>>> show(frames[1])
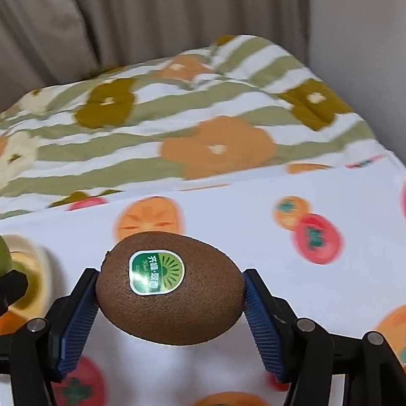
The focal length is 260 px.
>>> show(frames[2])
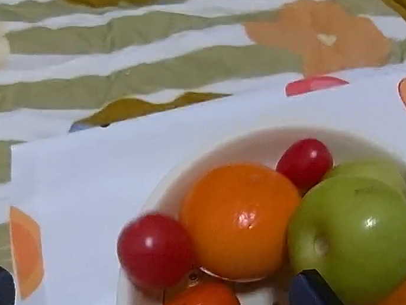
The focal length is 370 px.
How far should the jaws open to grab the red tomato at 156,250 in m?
0.030

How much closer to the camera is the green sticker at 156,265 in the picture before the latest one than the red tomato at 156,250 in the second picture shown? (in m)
0.048

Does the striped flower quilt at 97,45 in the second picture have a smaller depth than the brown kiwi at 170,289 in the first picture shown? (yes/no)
no

